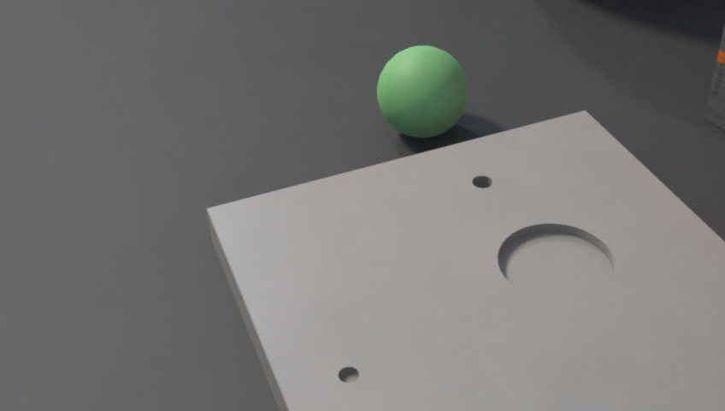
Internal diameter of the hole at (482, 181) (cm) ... 0.8
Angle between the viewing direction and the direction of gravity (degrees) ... 51
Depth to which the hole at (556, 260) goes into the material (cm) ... 0.5
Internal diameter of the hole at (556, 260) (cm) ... 4.4
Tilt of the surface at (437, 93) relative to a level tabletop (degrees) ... 63
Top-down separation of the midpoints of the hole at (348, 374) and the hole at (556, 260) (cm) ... 9.4
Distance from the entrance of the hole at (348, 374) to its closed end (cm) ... 0.3
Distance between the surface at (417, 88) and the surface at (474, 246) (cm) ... 9.2
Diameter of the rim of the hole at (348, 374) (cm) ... 0.7
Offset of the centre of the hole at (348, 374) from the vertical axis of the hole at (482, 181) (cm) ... 11.7
